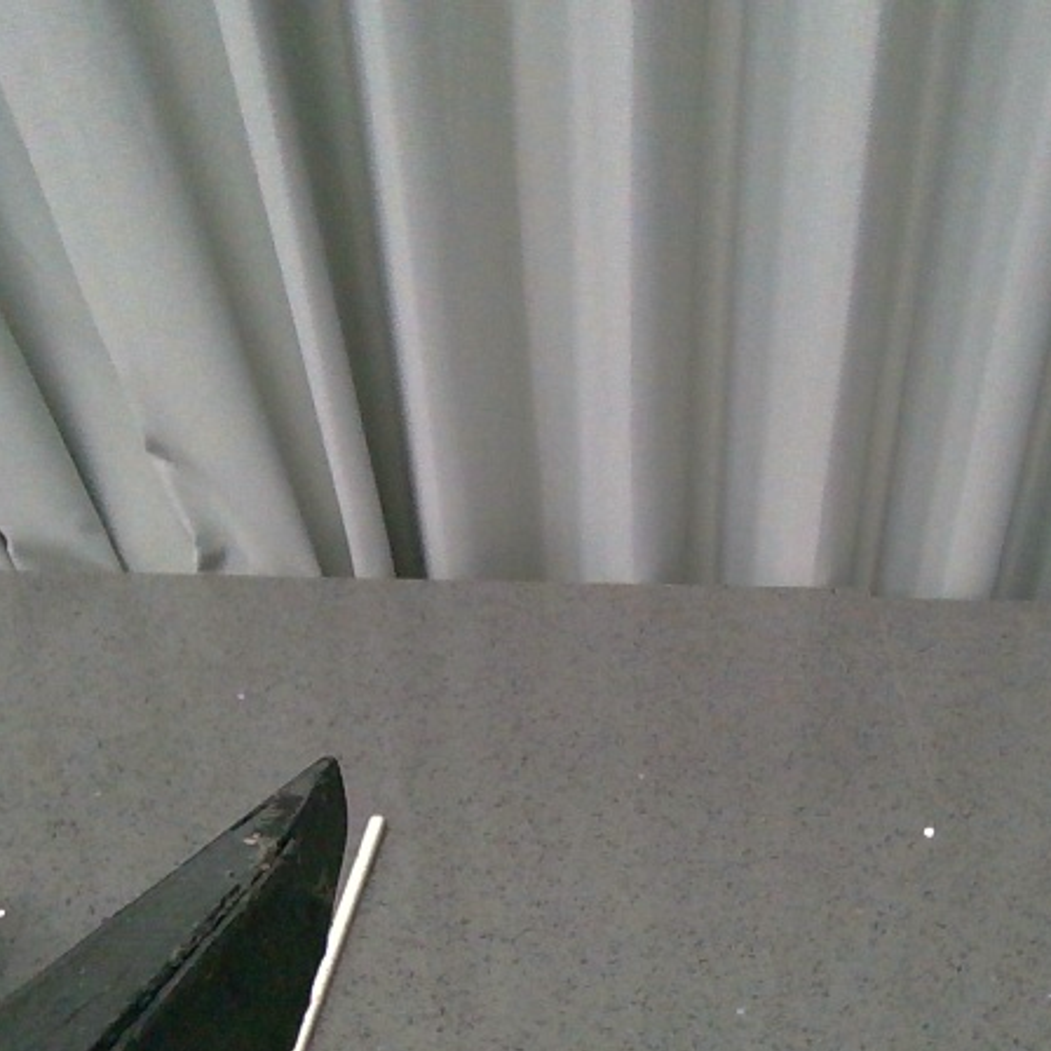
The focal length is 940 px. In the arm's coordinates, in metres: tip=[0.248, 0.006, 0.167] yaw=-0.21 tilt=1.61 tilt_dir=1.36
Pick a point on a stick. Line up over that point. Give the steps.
Stick: at (376, 822)
Spot straight below the gripper: below the image
Offset right in the image: about -0.150 m
Offset up in the image: about 0.287 m
Image right, in the arm's axes = (cos(yaw), sin(yaw)) = (cos(-0.21), sin(-0.21)) = (0.978, -0.208)
Image up, in the arm's axes = (-sin(yaw), cos(yaw)) = (0.208, 0.978)
Move = offset right * image right + offset up * image up = -0.150 * (0.978, -0.208) + 0.287 * (0.208, 0.978) = (-0.087, 0.312) m
Target = tip + move = (0.248, 0.006) + (-0.087, 0.312) = (0.161, 0.318) m
Distance to move = sqrt((-0.087)^2 + 0.312^2) = 0.324 m
Lined up before moving (within 0.02 m)? 0.324 >= 0.02, so no
